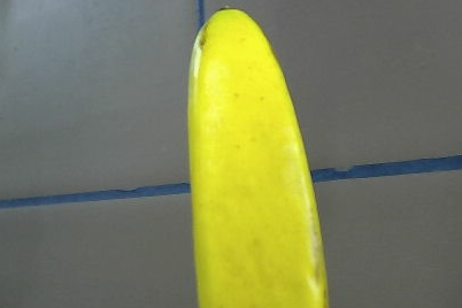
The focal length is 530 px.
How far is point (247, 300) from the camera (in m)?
0.12
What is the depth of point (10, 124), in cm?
67.2
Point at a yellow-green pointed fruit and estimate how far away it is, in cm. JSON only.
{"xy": [262, 290], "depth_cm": 12.1}
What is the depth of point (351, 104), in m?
0.43
